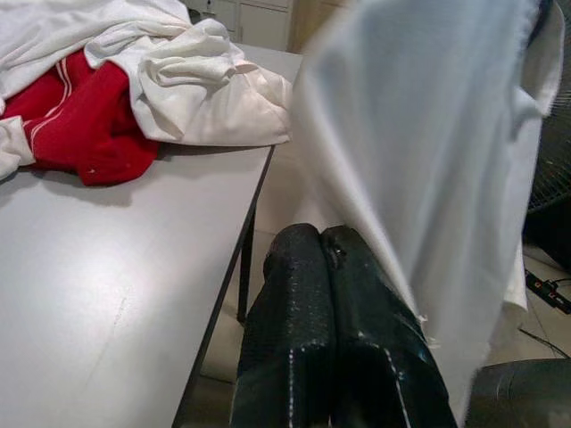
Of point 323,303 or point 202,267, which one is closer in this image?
point 323,303

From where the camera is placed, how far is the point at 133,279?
219mm

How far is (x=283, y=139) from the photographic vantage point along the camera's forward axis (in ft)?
1.21

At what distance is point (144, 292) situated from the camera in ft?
0.70

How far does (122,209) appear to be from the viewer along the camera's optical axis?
0.26 m

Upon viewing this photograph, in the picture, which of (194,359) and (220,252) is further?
(220,252)

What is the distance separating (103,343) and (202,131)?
7.68 inches

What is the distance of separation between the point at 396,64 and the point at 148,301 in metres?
0.18

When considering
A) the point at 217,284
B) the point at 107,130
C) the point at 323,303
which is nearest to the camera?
the point at 323,303

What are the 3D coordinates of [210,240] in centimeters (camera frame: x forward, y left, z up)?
(25.3, 5.5, -1.4)

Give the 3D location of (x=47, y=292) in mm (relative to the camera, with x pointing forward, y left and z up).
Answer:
(203, 137, -41)

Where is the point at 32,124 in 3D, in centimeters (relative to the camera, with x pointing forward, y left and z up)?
(28.2, 20.4, 7.7)

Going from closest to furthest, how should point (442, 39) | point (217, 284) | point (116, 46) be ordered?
point (442, 39)
point (217, 284)
point (116, 46)

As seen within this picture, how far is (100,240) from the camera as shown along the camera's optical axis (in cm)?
23.8

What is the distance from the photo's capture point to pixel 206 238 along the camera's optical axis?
254 millimetres

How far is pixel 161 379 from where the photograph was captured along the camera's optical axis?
176 mm

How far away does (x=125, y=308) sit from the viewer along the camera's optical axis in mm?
203

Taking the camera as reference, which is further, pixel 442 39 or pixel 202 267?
pixel 202 267

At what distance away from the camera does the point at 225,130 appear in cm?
32.4

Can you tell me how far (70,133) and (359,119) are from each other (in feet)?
0.80

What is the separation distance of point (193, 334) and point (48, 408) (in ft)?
0.23

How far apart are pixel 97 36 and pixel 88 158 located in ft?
0.46

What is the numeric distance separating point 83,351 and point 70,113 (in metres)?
0.18
